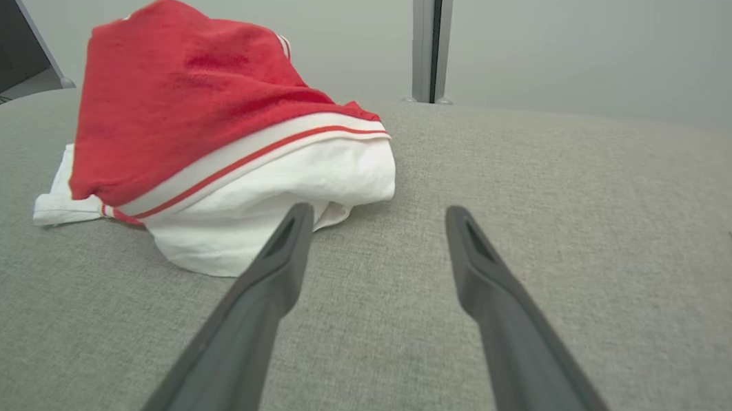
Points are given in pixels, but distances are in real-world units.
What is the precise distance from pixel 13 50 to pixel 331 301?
2167 mm

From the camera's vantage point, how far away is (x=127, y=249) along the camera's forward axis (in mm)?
213

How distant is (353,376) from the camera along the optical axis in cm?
14.8

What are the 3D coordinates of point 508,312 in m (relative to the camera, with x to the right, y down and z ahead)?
(0.030, 0.023, 0.071)

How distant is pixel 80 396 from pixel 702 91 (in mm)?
804

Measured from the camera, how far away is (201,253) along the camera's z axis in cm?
18.3

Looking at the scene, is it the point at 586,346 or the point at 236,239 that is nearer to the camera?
the point at 586,346

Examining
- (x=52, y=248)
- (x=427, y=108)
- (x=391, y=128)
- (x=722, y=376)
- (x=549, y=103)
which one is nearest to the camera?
(x=722, y=376)

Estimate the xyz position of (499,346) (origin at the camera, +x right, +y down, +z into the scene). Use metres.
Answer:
(0.028, 0.029, 0.069)

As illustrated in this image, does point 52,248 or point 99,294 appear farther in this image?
point 52,248

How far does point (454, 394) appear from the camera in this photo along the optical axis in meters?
0.14

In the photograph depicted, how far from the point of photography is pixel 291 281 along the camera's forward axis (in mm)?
86

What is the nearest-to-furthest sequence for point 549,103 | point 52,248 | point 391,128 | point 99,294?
point 99,294, point 52,248, point 391,128, point 549,103

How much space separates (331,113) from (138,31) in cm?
9.6

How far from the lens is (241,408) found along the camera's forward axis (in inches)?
2.45

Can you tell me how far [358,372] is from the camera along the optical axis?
0.15 metres

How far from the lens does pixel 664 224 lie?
200mm

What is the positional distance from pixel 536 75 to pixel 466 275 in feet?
1.99

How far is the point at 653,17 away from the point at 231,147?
631 millimetres

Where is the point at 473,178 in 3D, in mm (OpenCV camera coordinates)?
(79, -20, 244)

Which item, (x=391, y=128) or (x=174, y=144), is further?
(x=391, y=128)

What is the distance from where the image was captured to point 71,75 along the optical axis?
2.950ft

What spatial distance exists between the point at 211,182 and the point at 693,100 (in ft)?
2.37
